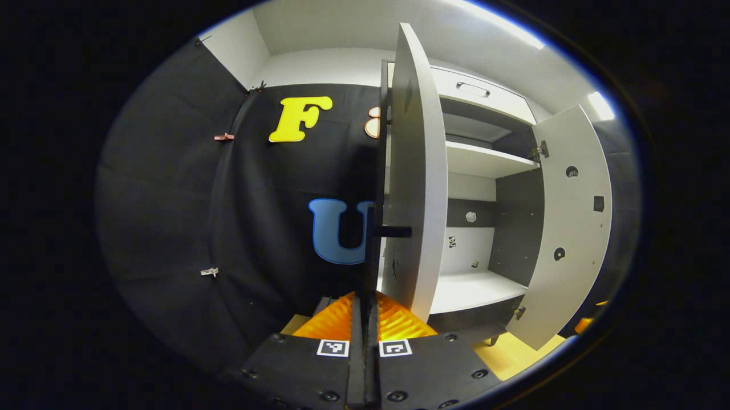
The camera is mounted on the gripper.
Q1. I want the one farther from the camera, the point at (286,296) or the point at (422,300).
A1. the point at (286,296)

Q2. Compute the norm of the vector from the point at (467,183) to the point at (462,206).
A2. about 3.8 centimeters

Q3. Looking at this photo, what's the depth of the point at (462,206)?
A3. about 22.1 centimeters

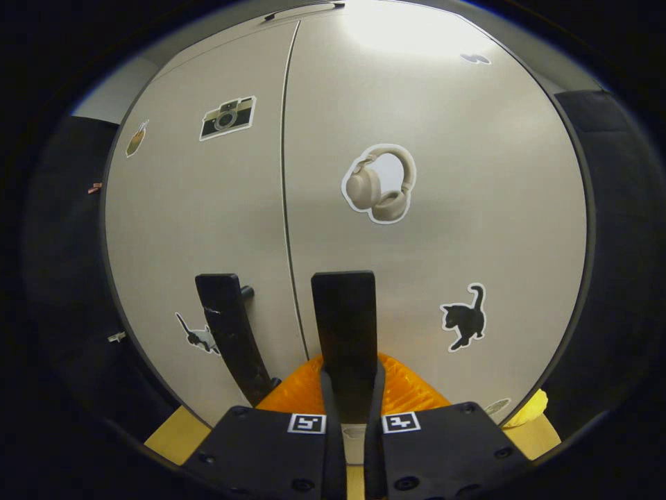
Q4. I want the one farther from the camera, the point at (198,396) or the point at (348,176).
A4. the point at (198,396)

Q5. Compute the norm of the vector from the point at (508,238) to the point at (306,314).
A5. about 15.4 centimeters

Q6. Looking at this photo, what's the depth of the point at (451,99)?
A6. about 10.7 centimeters

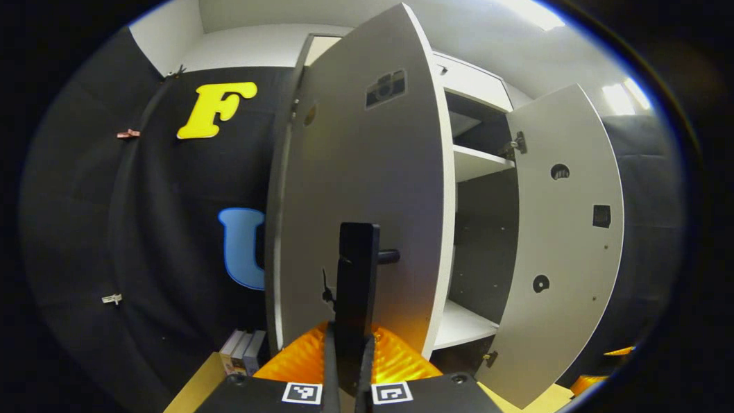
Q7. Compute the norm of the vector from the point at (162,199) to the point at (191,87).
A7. about 15.2 centimeters

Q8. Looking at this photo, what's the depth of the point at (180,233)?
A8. about 16.0 centimeters

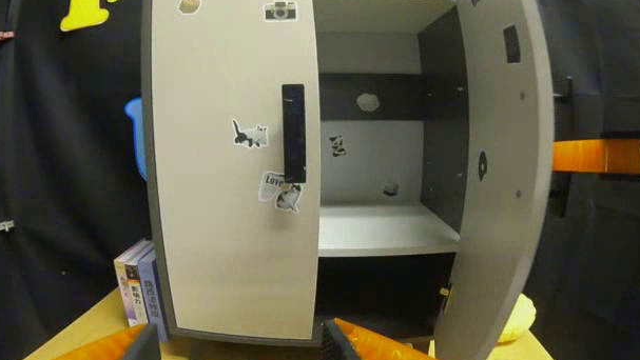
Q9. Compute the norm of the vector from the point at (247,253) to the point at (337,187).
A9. about 33.2 centimeters

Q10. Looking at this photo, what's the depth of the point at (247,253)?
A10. about 50.9 centimeters

